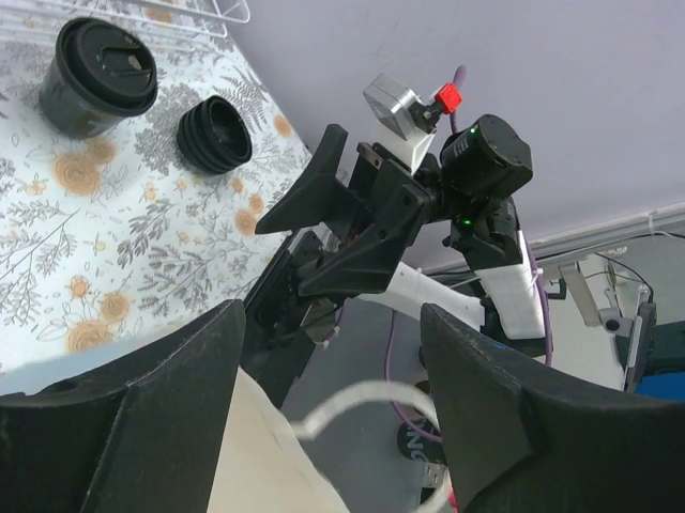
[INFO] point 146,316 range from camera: 44.6 cm
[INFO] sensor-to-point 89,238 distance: 42.0 cm
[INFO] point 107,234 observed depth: 43.5 cm
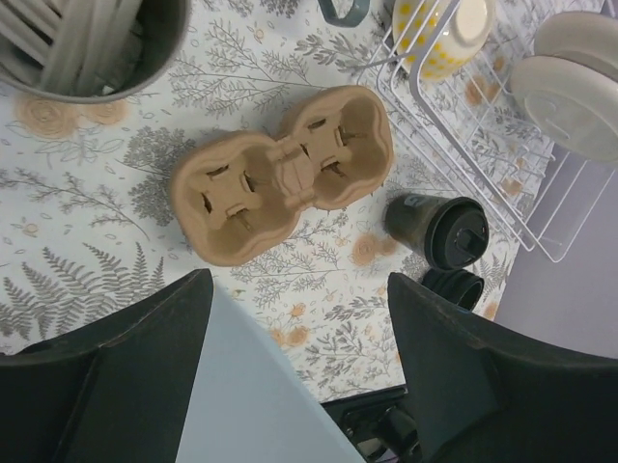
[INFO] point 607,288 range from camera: 61.2 cm
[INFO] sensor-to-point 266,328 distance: 45.6 cm
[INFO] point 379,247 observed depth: 51.1 cm
